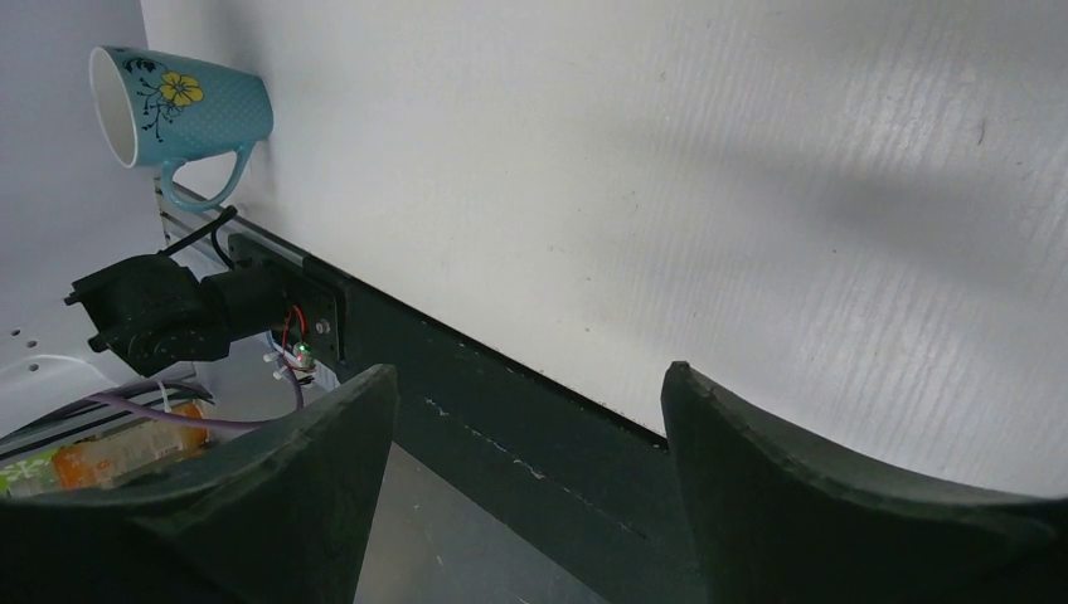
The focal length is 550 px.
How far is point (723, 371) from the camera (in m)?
0.254
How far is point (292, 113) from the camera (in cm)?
43.1
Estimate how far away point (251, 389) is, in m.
0.652
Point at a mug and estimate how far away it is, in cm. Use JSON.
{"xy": [183, 107], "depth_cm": 38.9}
